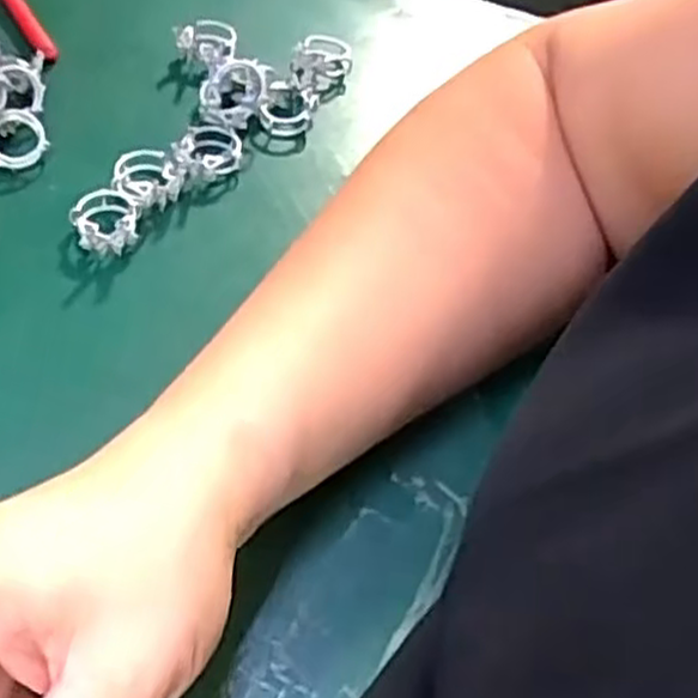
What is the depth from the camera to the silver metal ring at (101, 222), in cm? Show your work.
Edge pixels: (69, 216), (141, 216)
Actual size across the line of sight ≈ 2.9 cm
Size in pixels = 141 − 69 = 72 px
Focal length ≈ 890 px
Distance from the camera = focal length × actual size ÷ size in pixels = 890 × 2.9 ÷ 72 = 35.8 cm
